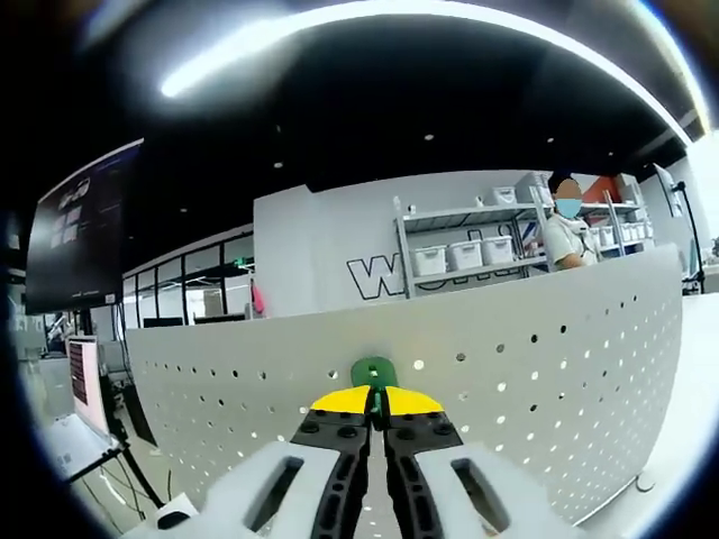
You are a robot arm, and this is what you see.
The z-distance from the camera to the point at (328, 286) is 264.9 centimeters.
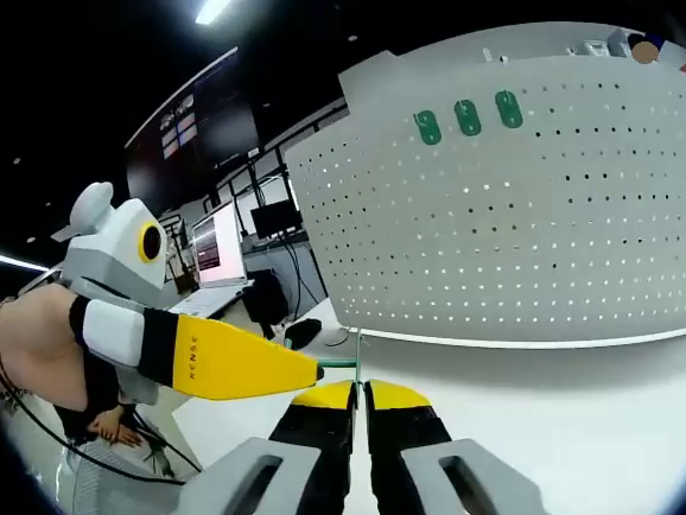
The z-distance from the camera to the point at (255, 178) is 486.4 centimeters.
